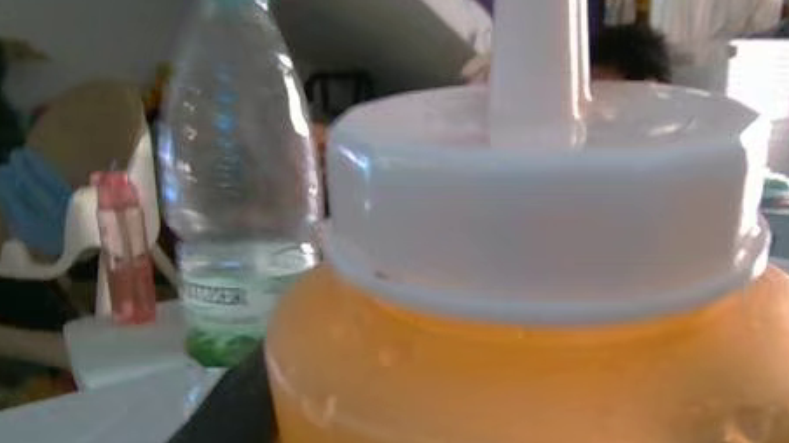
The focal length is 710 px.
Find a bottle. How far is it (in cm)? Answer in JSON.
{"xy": [240, 175], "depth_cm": 26.4}
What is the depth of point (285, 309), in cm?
6.7
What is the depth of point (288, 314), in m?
0.07
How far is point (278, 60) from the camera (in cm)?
26.2
